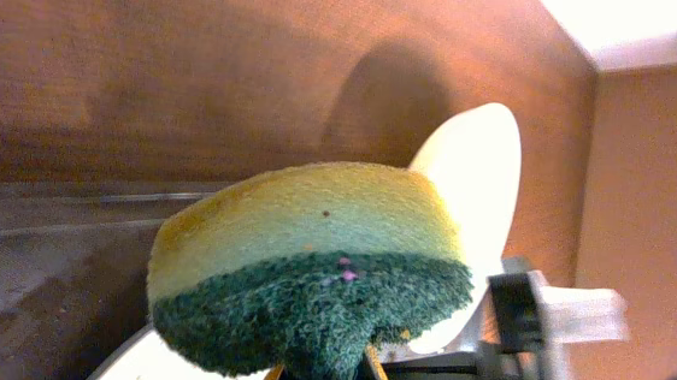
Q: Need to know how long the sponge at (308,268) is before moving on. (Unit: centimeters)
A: 5.6 centimeters
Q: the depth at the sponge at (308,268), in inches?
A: 2.5 inches
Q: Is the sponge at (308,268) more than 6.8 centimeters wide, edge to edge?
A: nope
